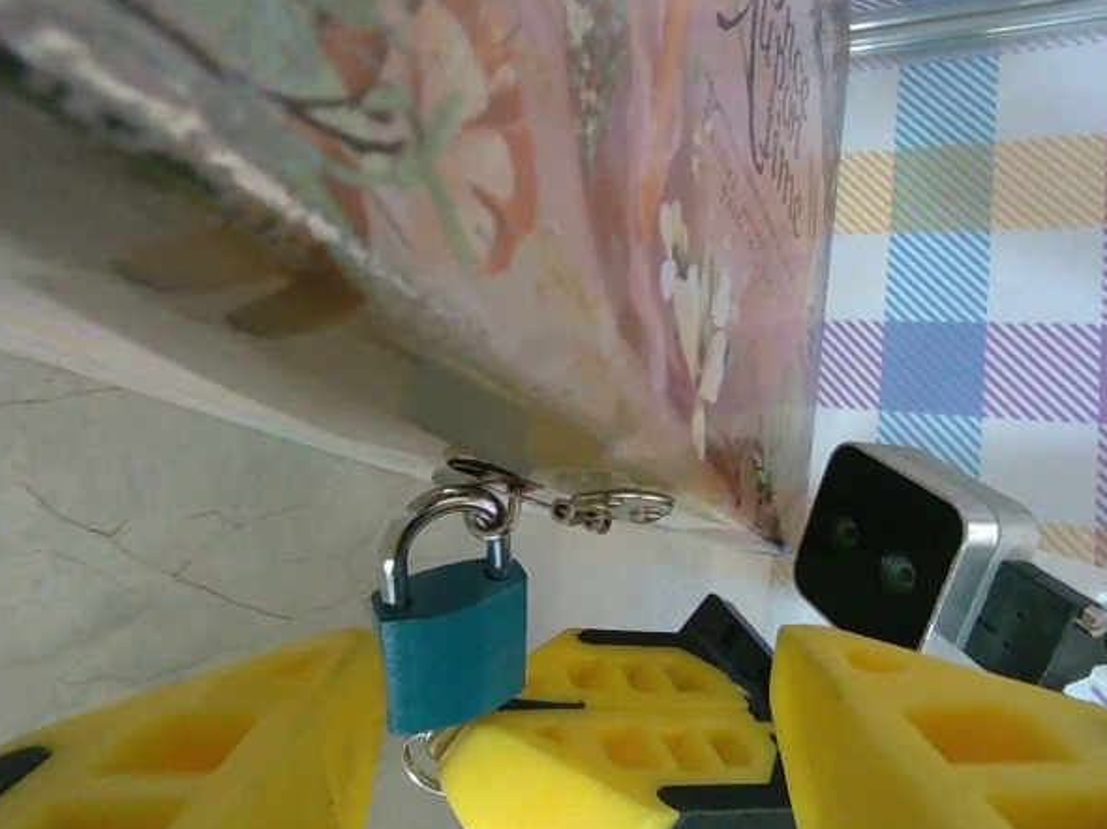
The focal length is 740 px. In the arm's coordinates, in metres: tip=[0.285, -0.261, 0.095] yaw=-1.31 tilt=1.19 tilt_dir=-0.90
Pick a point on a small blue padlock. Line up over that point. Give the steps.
Small blue padlock: pixel (451, 638)
Spot straight below the gripper: (154, 584)
Gap right in the image ≈ 0.011 m
Gap up in the image ≈ -0.005 m
Image right, in the arm's axes = (cos(yaw), sin(yaw)) = (cos(-1.31), sin(-1.31)) = (0.258, -0.966)
Image up, in the arm's axes = (-sin(yaw), cos(yaw)) = (0.966, 0.258)
Move = gap right × image right + gap up × image up = 0.011 × (0.258, -0.966) + (-0.005) × (0.966, 0.258) = (-0.002, -0.012) m
New position = tip + move = (0.285, -0.261) + (-0.002, -0.012) = (0.283, -0.273) m
Distance to move = √((-0.002)² + (-0.012)²) = 0.012 m
Lined up before moving (within 0.02 m)? 0.012 < 0.02, so yes
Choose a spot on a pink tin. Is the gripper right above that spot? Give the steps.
Pink tin: pixel (545, 160)
Spot straight below the gripper: (154, 584)
Gap right in the image ≈ -0.024 m (as if seen from straight overhead; perspective puts the point's pixel right of the landing spot)
Gap up in the image ≈ 0.056 m
Image right, in the arm's axes = (cos(yaw), sin(yaw)) = (cos(-1.31), sin(-1.31)) = (0.258, -0.966)
Image up, in the arm's axes = (-sin(yaw), cos(yaw)) = (0.966, 0.258)
Move = gap right × image right + gap up × image up = -0.024 × (0.258, -0.966) + 0.056 × (0.966, 0.258) = (0.048, 0.038) m
New position = tip + move = (0.285, -0.261) + (0.048, 0.038) = (0.333, -0.223) m
Distance to move = √(0.048² + 0.038²) = 0.061 m
Lined up (within 0.02 m)? 0.061 ≥ 0.02, so no
